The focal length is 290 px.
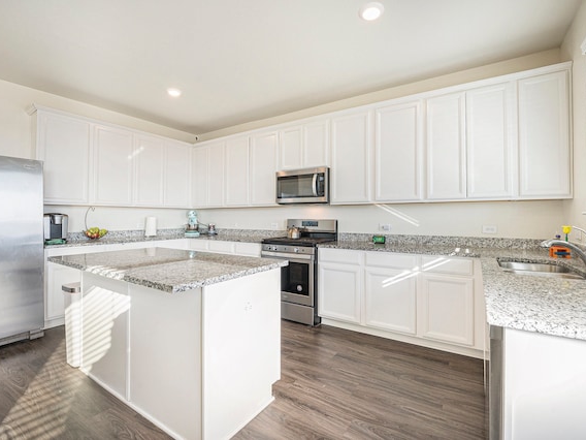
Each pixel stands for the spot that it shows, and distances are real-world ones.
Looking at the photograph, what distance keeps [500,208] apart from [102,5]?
3775mm

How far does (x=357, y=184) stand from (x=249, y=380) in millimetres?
2328

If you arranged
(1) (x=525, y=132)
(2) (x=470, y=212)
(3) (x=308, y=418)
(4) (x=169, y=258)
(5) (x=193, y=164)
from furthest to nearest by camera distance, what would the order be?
(5) (x=193, y=164)
(2) (x=470, y=212)
(1) (x=525, y=132)
(4) (x=169, y=258)
(3) (x=308, y=418)

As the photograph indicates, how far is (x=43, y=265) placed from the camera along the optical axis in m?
3.08

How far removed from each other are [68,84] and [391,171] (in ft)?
12.4

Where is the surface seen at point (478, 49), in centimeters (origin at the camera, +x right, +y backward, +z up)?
(169, -257, 155)

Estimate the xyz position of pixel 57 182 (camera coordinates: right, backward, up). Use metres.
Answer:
(-2.75, -3.45, 0.44)

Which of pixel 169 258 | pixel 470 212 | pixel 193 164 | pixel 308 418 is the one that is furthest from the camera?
pixel 193 164

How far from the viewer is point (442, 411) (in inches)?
70.1

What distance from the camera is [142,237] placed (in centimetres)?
445

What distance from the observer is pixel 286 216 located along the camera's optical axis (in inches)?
168

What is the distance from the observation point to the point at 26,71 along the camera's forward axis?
10.2 feet

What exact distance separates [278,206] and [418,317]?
7.76 feet

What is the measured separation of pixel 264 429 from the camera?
1.66 m

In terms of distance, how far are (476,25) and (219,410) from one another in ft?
10.6

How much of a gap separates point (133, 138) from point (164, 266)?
317 centimetres

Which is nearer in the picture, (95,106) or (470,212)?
(470,212)

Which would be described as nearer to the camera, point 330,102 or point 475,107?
point 475,107

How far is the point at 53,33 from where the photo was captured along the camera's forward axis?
2437mm

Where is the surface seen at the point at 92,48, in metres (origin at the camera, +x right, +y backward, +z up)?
(-1.79, -2.63, 1.54)

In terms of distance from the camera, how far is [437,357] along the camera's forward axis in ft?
8.18

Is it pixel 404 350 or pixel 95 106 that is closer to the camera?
pixel 404 350

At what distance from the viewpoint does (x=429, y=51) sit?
8.55ft
